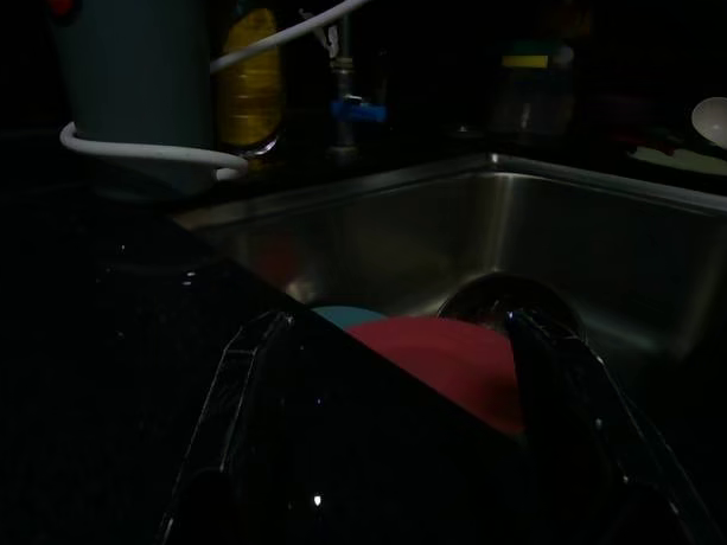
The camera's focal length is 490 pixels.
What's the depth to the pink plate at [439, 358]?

It's about 47.2 cm away.

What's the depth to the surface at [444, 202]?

It's about 63.9 cm away.

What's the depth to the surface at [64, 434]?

It's about 16.0 cm away.

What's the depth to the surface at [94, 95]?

It's about 36.5 cm away.

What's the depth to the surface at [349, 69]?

It's about 54.0 cm away.

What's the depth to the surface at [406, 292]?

It's about 62.8 cm away.

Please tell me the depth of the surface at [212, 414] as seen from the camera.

Estimated at 7.3 cm.

